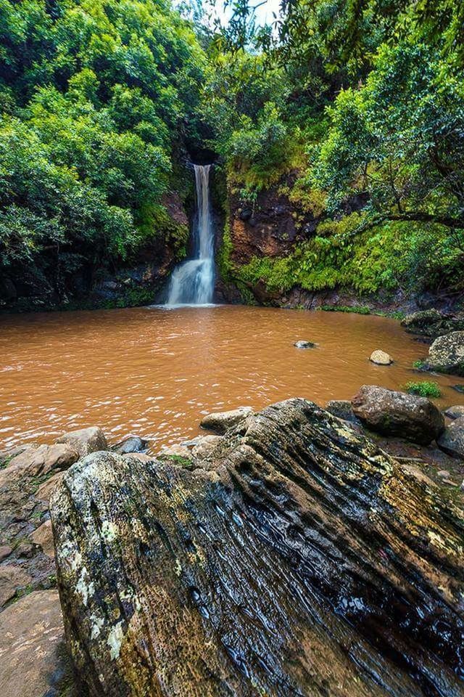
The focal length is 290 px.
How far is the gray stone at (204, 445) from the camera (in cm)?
324.4
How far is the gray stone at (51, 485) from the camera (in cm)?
268.0
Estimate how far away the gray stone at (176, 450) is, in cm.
324.4
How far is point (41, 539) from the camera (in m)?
2.19
